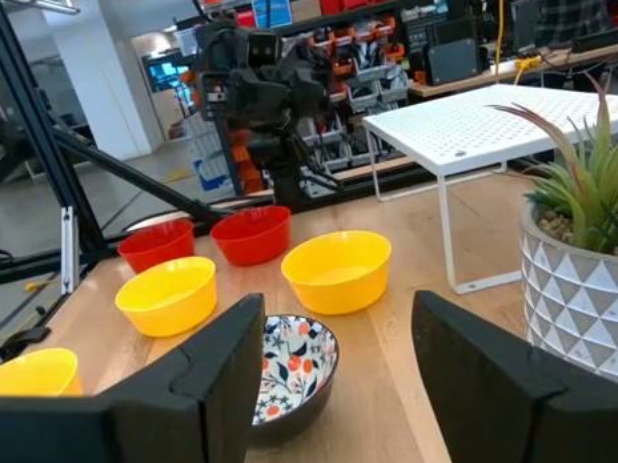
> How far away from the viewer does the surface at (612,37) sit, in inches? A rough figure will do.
I'd say 80in.
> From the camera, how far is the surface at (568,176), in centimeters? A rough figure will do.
Close to 24cm.
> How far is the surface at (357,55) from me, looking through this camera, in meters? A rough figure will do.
2.08m from the camera.
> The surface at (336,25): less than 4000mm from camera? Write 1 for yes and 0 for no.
1
